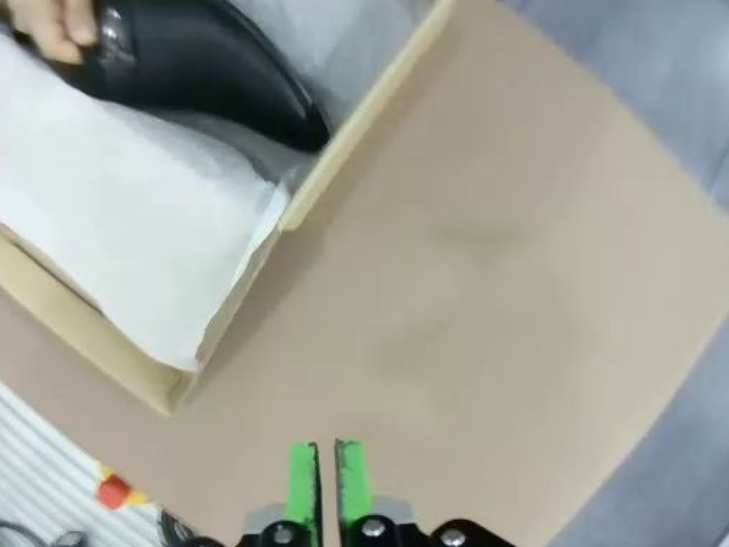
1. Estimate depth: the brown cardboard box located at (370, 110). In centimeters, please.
34.7 cm or so.
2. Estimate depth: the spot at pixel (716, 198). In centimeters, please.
134.6 cm or so.
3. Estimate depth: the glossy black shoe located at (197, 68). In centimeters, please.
33.9 cm or so.
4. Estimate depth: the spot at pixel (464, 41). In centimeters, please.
43.6 cm or so.
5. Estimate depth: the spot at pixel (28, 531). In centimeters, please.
64.0 cm or so.
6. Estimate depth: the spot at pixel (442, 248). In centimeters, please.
45.8 cm or so.
